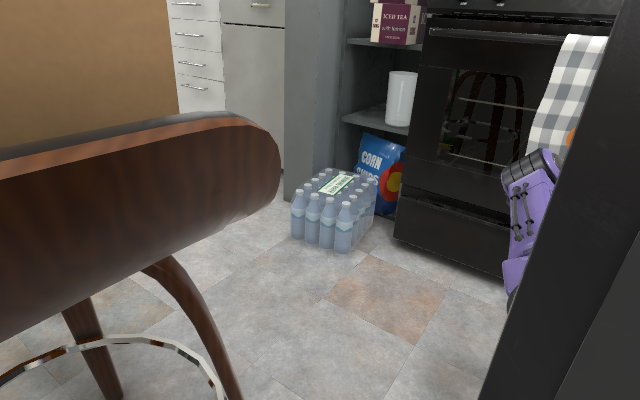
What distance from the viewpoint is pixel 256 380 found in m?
0.890

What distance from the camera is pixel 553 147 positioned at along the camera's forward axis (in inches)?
37.05

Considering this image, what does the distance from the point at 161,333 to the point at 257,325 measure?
0.256 m

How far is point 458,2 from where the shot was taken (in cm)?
102.3

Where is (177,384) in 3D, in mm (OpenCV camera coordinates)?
(-334, 432, 870)

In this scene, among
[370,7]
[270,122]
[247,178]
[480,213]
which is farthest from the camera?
[270,122]

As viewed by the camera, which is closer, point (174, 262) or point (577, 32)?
point (174, 262)

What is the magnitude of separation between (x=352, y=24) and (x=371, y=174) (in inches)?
23.90

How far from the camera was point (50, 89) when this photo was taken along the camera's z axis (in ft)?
0.845

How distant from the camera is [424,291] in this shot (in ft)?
3.983

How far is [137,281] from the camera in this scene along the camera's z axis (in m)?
1.187

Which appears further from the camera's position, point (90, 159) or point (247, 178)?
point (247, 178)

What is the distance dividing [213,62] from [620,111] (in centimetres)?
210.7

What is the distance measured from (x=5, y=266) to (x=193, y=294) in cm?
29.1

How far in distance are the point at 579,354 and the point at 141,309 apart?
115.8 cm

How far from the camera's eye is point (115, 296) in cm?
112.1

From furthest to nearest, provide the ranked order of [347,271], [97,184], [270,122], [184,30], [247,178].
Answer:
[184,30] > [270,122] > [347,271] > [247,178] > [97,184]

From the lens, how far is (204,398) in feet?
2.764

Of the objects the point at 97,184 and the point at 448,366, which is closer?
the point at 97,184

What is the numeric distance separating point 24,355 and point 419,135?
1.245m

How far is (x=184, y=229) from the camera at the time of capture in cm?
27.3

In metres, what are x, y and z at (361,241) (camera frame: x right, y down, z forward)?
(0.164, 0.164, 1.465)

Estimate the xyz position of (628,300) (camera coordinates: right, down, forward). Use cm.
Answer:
(9.2, 3.0, 11.1)
